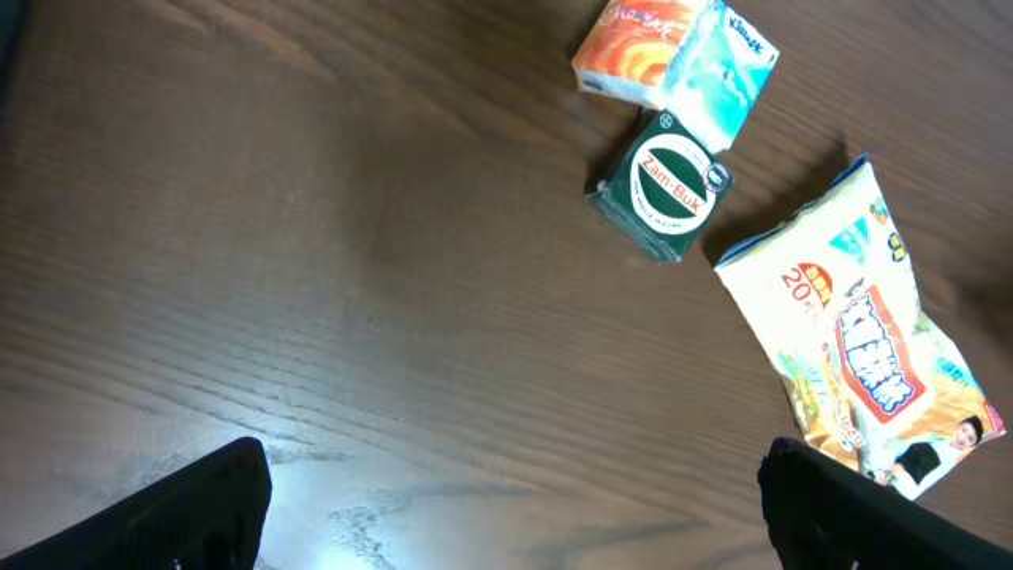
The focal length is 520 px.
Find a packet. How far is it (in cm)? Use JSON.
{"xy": [895, 412], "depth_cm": 33.9}
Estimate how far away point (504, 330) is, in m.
0.285
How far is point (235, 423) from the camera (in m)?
0.249
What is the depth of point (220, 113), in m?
0.246
